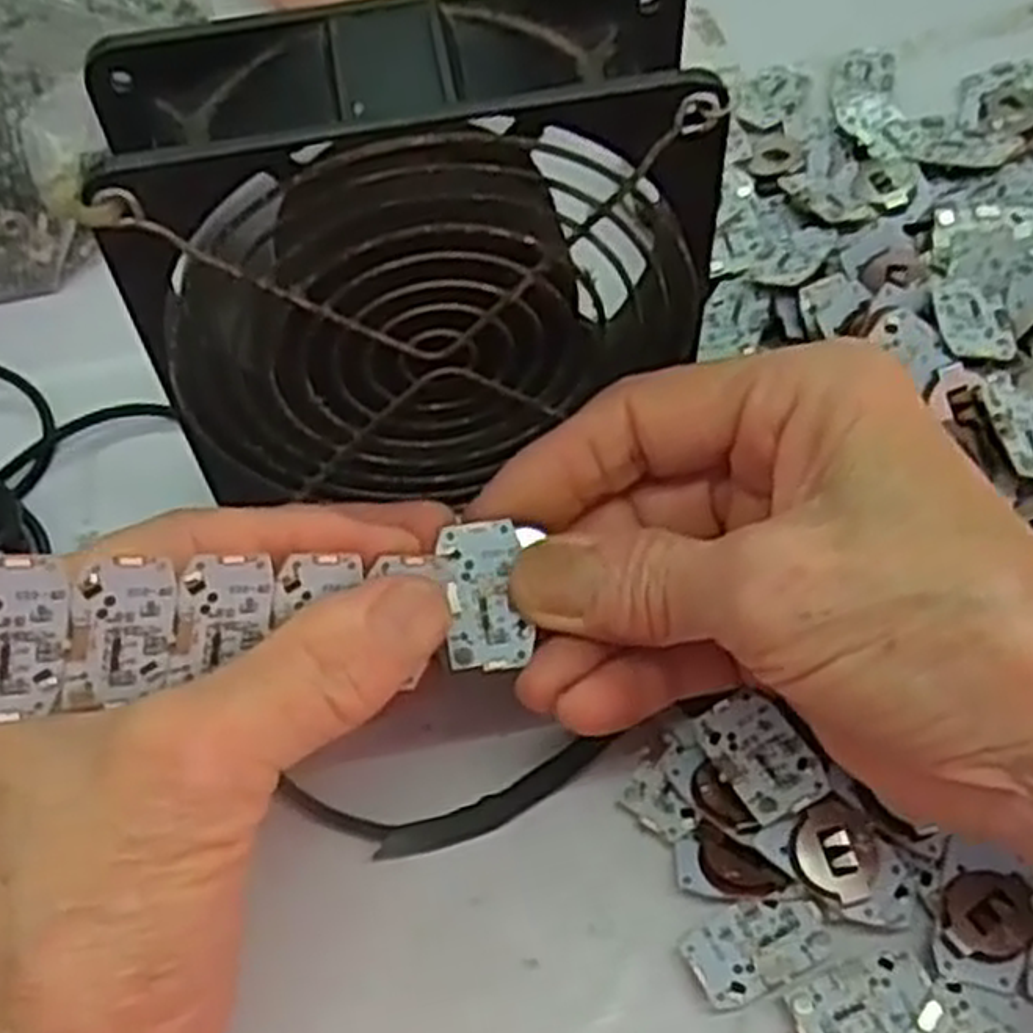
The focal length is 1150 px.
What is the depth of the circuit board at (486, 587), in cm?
23.1
